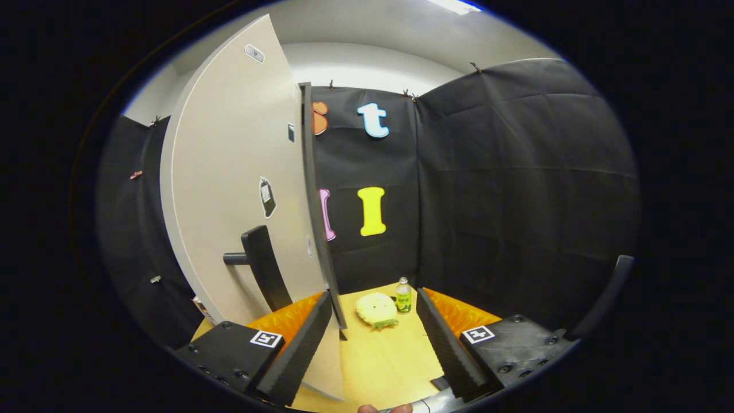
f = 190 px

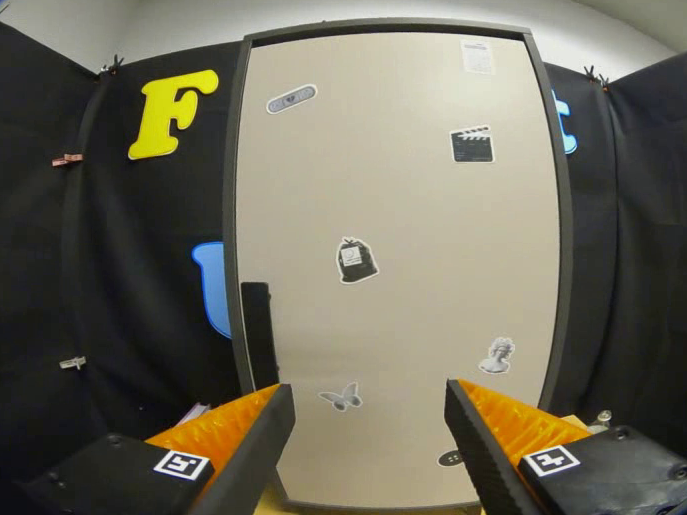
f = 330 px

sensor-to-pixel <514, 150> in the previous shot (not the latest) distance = 56.4 centimeters
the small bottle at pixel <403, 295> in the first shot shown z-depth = 65.2 centimeters
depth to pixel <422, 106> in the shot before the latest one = 102.1 centimeters
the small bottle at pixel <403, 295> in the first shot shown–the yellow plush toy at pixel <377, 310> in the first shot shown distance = 12.7 centimeters
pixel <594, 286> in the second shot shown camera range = 83.0 centimeters
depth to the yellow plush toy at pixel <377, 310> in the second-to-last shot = 65.2 centimeters
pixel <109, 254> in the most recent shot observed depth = 73.1 centimeters
